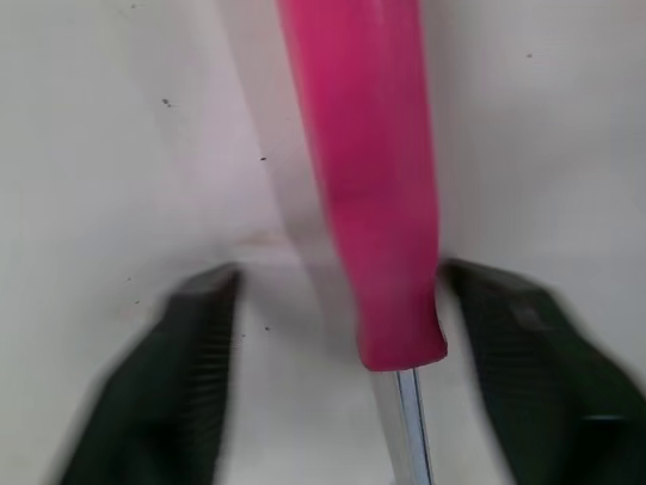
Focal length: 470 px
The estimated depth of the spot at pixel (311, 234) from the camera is 9.6 cm.
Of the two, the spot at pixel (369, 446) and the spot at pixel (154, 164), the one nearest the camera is the spot at pixel (154, 164).
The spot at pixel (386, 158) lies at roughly 7.7 cm from the camera.
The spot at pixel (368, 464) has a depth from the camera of 11.8 cm.
